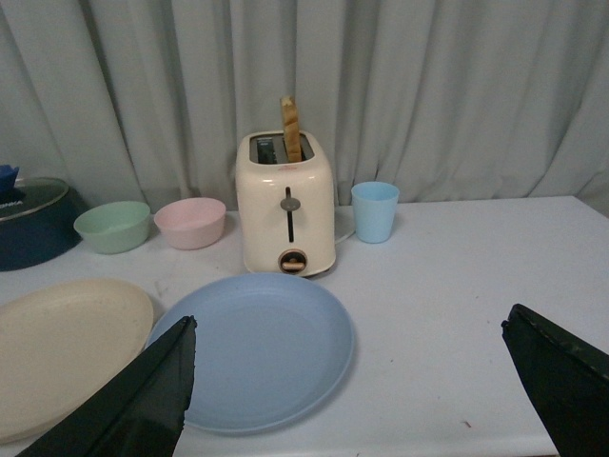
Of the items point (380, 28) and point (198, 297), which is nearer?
point (198, 297)

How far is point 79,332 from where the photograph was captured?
1.512ft

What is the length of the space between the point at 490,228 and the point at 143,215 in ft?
2.04

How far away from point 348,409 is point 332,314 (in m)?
0.12

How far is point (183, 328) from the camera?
0.309 feet

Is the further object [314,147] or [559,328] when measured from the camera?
[314,147]

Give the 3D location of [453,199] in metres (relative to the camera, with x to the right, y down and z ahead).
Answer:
(0.301, -0.068, 0.766)

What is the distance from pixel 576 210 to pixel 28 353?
2.982 feet

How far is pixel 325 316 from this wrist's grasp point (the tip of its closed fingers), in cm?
37.3

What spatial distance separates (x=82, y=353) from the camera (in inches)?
17.01

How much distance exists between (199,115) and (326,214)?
0.942 ft

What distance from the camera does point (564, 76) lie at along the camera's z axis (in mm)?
631

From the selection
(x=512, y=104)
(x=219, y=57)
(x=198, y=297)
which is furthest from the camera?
(x=512, y=104)

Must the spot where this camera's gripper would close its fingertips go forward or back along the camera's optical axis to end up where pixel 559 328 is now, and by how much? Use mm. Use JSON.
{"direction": "back", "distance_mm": 17}

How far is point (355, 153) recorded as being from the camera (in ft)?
2.25

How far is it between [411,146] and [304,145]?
221 mm

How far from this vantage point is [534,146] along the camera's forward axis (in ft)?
2.27

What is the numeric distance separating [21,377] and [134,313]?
128 millimetres

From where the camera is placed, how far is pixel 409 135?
2.205 ft

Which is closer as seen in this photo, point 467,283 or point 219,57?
point 467,283

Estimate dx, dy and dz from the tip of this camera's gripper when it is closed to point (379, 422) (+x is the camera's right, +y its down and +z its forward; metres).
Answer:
(0.062, 0.156, 0.255)

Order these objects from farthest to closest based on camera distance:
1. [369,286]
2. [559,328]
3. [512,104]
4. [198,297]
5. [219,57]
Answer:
[512,104] > [219,57] > [369,286] > [198,297] > [559,328]

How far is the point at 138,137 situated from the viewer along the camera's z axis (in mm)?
643

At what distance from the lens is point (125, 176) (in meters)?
0.68

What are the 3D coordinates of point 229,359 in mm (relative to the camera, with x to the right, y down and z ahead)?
(-83, 140, 420)

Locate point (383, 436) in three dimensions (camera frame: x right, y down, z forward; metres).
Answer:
(0.072, 0.186, 0.344)

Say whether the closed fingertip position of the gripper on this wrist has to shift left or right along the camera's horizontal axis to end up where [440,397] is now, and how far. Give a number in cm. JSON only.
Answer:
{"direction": "right", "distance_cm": 12.8}
